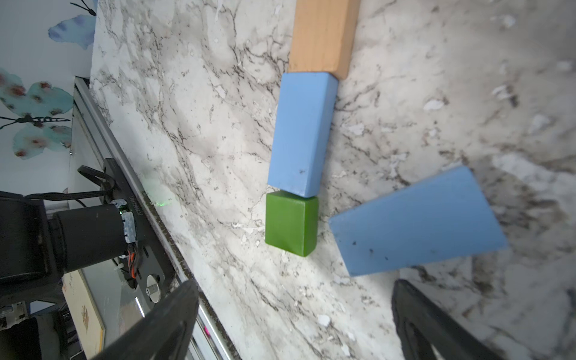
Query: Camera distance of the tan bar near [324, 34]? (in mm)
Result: 98
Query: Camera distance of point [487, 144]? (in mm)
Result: 80
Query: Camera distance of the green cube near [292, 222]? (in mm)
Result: 116
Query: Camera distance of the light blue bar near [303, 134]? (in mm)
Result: 108
